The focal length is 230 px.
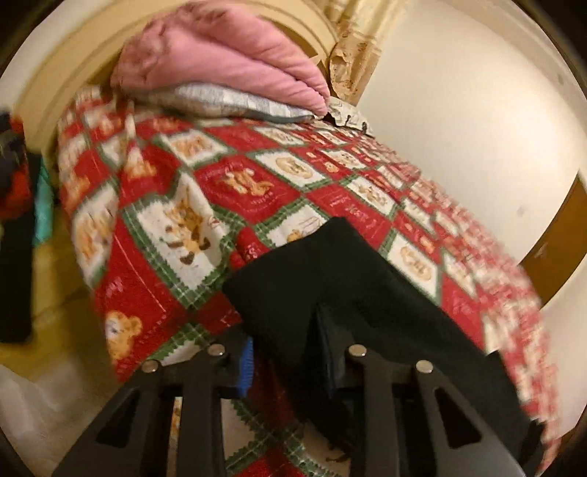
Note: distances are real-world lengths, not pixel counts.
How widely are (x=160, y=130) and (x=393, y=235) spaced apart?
340 millimetres

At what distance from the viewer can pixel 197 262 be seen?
0.457ft

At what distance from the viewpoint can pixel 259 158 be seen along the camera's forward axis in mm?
262

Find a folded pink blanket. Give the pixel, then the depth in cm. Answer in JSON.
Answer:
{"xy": [219, 62], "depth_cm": 26.1}

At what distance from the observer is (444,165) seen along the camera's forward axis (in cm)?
170.1

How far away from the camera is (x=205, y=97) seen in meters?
0.273

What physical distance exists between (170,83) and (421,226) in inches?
19.16

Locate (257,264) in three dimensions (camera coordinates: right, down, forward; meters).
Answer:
(-0.017, 0.008, 0.126)

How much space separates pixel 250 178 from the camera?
22.2 centimetres

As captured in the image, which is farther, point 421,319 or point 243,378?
point 421,319

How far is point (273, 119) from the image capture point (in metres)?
0.446

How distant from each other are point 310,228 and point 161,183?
0.142 m

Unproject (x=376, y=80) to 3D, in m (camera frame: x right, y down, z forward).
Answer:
(0.910, -1.721, 1.654)

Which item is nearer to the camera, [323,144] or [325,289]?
[325,289]

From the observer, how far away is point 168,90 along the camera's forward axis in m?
0.263

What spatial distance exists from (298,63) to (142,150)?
418mm

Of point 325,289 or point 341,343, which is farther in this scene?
point 325,289

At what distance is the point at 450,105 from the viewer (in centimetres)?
138.5
